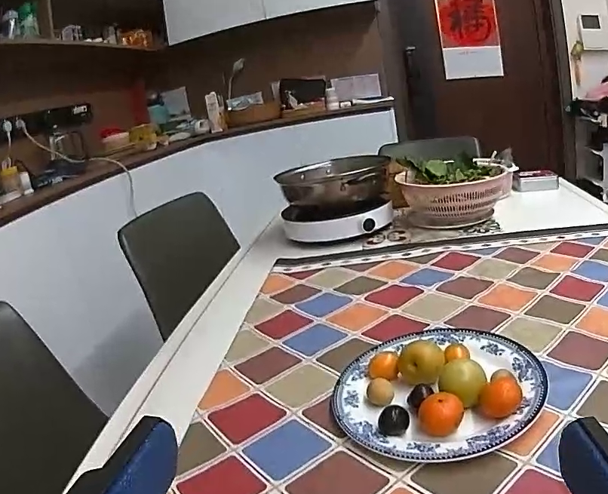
[request] Need the closer of point (460, 372) and the plate located at (524, 424) to the camera.
A. the plate located at (524, 424)
B. point (460, 372)
[reply] A
[request] Need the closer of point (213, 23) and point (27, 112) to the camera.
A. point (213, 23)
B. point (27, 112)
[reply] B
[request] Need the closer of point (99, 119) and point (308, 317) to the camera.
A. point (308, 317)
B. point (99, 119)
[reply] A
[request] Need the closer of point (20, 53) and point (278, 360) to the camera.
A. point (278, 360)
B. point (20, 53)
[reply] A
[request] Not the pixel distance, the real one: how far is the plate located at (524, 424) from point (278, 360)?
A. 32.0 centimeters
B. 69.5 centimeters
C. 47.2 centimeters
[reply] A
[request] How far does point (20, 53) sit from point (213, 23)?
A. 140.4 centimeters
B. 65.7 centimeters
C. 205.3 centimeters
D. 96.0 centimeters
[reply] D
